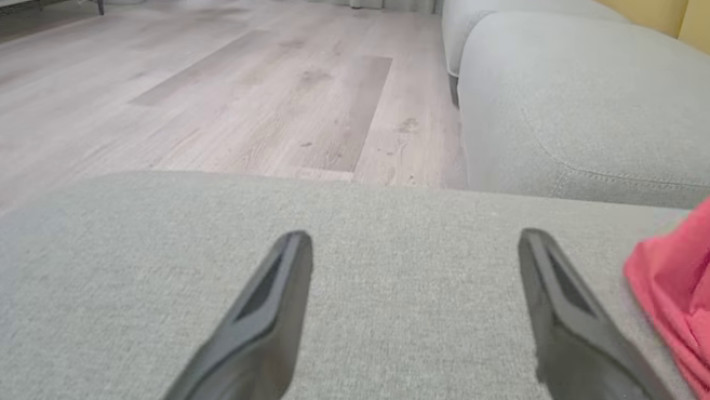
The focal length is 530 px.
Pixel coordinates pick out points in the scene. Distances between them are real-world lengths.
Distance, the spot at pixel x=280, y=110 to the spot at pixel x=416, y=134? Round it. 43 cm
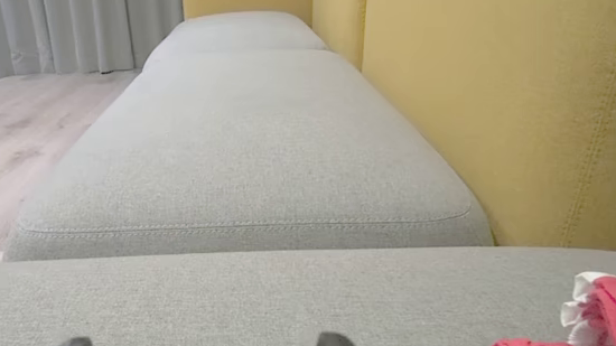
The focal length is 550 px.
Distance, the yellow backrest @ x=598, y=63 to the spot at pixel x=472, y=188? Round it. 23 cm
